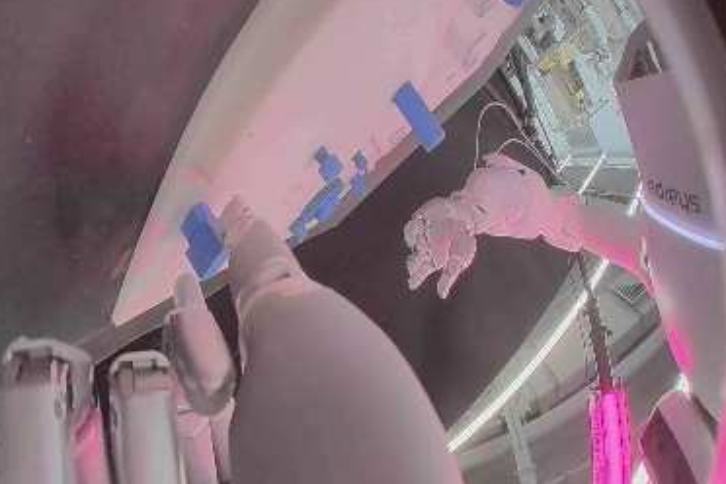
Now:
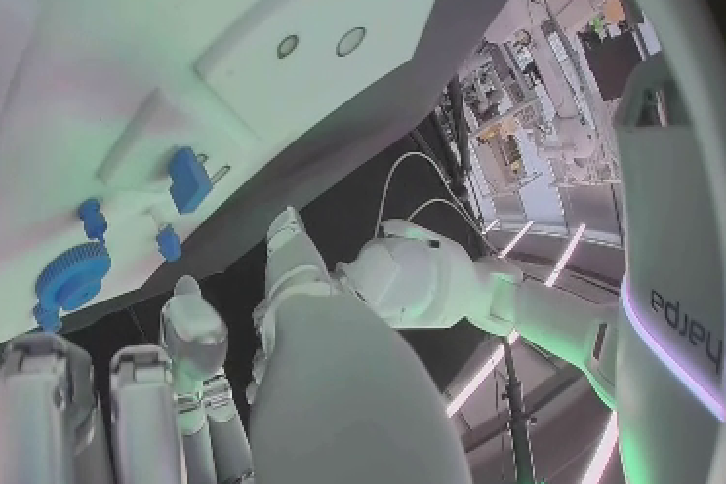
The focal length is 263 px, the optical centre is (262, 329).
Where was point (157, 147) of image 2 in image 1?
[396, 124]
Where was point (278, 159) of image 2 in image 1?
hidden
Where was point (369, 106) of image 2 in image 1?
[464, 84]
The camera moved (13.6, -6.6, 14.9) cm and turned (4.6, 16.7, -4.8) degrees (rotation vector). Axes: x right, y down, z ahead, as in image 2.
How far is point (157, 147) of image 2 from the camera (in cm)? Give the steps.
Match in image 1: (396, 124)
Lens distortion: too large to triangulate
Estimated depth ≈ 11.9 cm
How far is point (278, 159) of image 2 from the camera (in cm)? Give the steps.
Match in image 1: hidden, so can't triangulate
Estimated depth ≈ 25.5 cm
